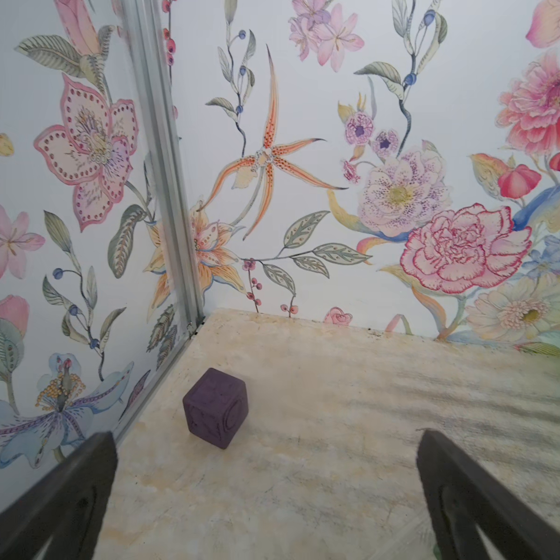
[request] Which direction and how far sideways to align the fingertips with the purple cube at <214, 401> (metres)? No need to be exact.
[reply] left by 0.06 metres
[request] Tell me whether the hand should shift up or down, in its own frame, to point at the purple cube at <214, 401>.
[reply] down
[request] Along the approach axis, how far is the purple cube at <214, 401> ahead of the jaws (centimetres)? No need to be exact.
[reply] 20 centimetres
